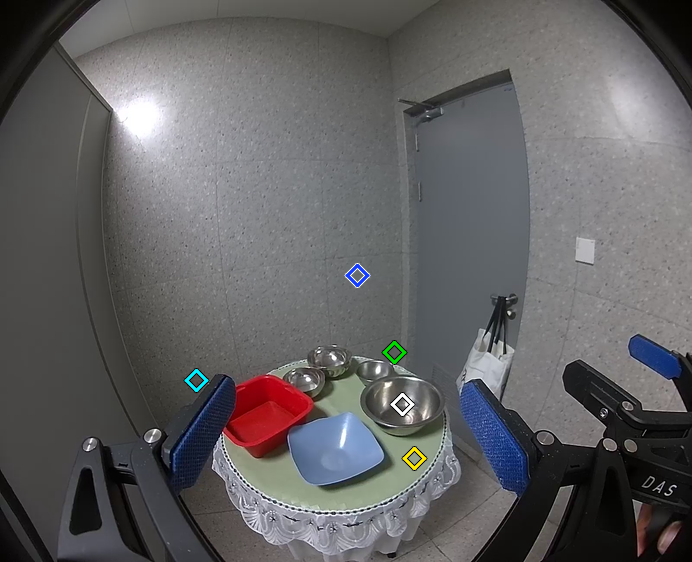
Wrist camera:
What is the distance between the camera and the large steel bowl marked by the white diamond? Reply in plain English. Looking through the camera, the large steel bowl marked by the white diamond is about 0.75 meters away.
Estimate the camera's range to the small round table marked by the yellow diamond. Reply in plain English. As far as I can tell, the small round table marked by the yellow diamond is 0.56 meters from the camera.
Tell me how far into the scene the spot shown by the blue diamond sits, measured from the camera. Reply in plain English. Along the camera's viewing axis, the spot shown by the blue diamond is 1.74 meters out.
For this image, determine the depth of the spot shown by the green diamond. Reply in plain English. Measured from the camera, the spot shown by the green diamond is 2.06 meters away.
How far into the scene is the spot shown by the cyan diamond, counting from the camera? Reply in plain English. The spot shown by the cyan diamond is at a depth of 1.53 meters.
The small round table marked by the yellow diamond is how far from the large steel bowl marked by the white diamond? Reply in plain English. The direct distance between the large steel bowl marked by the white diamond and the small round table marked by the yellow diamond works out to 0.20 meters.
